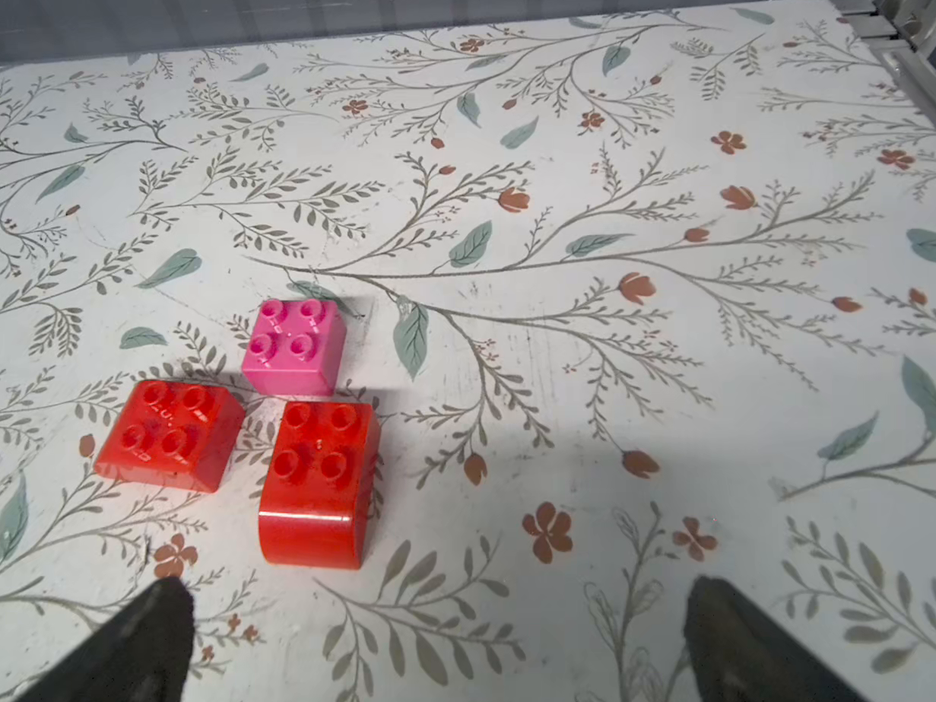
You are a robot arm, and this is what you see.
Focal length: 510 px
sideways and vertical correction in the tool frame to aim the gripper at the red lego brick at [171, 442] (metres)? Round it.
0.10 m to the left; 0.03 m down

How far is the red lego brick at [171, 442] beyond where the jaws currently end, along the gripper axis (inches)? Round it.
3 in

